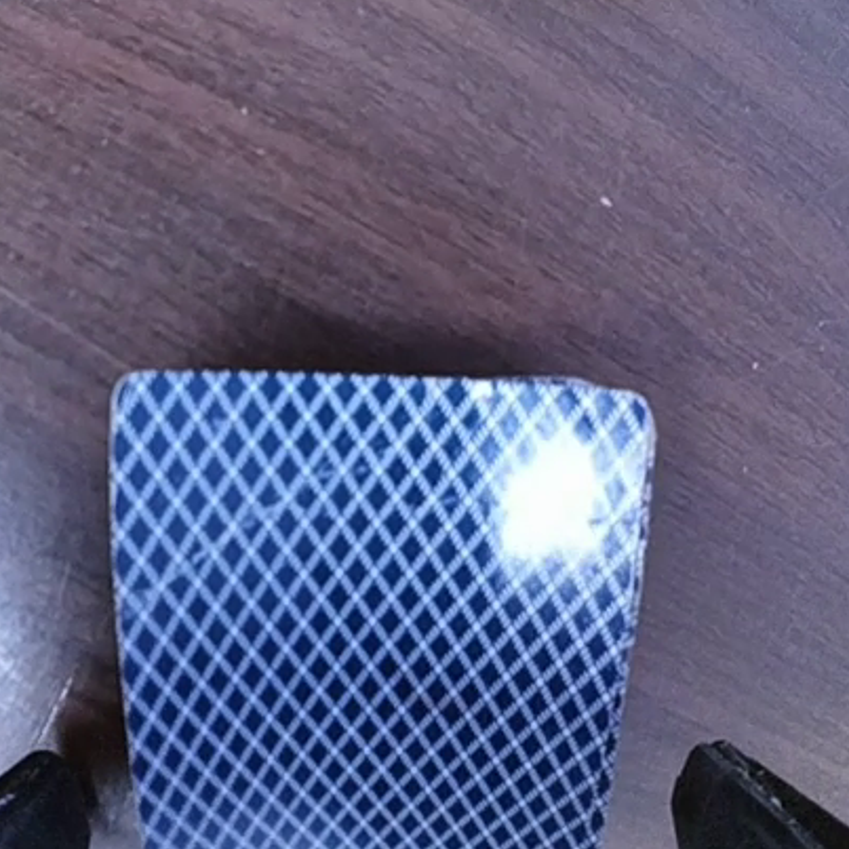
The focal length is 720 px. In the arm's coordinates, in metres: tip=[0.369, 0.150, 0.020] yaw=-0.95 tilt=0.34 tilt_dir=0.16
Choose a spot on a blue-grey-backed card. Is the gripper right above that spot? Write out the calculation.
Blue-grey-backed card: pixel (382, 658)
Where the gripper would land: (380, 801)
Gap right in the image ≈ -0.001 m
Gap up in the image ≈ 0.031 m
Image right, in the arm's axes = (cos(yaw), sin(yaw)) = (cos(-0.95), sin(-0.95)) = (0.582, -0.813)
Image up, in the arm's axes = (-sin(yaw), cos(yaw)) = (0.813, 0.582)
Move = gap right × image right + gap up × image up = -0.001 × (0.582, -0.813) + 0.031 × (0.813, 0.582) = (0.025, 0.019) m
New position = tip + move = (0.369, 0.150) + (0.025, 0.019) = (0.394, 0.169) m
Length of the move = √(0.025² + 0.019²) = 0.031 m
Lined up (within 0.02 m)? 0.031 ≥ 0.02, so no
